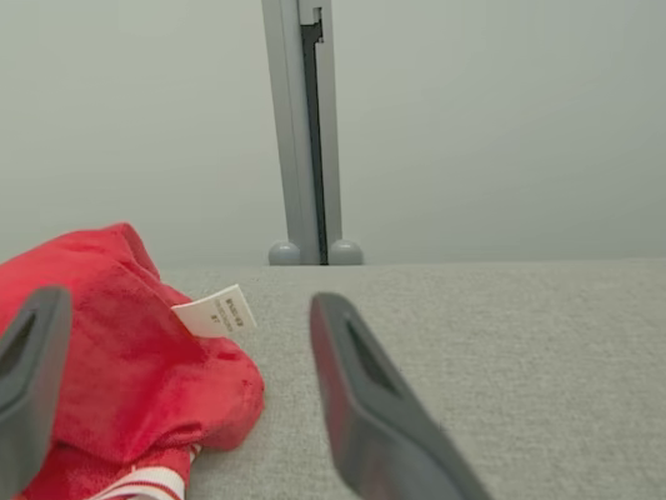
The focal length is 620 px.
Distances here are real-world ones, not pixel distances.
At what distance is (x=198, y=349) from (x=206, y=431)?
0.042m

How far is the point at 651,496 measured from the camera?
0.250 meters

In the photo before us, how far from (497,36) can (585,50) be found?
7.9 cm

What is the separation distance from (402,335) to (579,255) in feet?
1.434

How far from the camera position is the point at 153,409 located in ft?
0.815

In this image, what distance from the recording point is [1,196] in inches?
28.89

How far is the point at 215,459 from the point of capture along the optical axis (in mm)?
262

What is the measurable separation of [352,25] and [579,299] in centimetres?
36.7

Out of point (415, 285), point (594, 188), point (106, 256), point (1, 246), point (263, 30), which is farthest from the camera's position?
point (1, 246)

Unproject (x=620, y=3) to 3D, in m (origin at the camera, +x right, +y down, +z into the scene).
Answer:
(0.250, -0.219, 0.608)

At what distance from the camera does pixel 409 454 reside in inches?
3.05

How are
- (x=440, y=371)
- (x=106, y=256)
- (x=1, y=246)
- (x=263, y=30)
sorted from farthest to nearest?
(x=1, y=246) > (x=263, y=30) > (x=440, y=371) > (x=106, y=256)

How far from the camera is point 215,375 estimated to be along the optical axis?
0.890 feet

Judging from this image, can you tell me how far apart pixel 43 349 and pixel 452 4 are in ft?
1.981

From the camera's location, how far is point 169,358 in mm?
259

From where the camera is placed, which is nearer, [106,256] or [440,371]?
[106,256]

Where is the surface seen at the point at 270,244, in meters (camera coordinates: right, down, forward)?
(-0.076, -0.008, 0.741)

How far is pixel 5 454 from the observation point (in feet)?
0.225

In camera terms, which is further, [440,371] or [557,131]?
[557,131]

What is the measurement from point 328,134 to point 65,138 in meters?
0.312

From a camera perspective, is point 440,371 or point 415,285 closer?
point 440,371

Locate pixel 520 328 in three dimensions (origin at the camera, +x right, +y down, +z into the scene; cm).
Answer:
(9.8, 4.2, 35.4)

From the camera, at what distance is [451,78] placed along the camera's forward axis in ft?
2.114
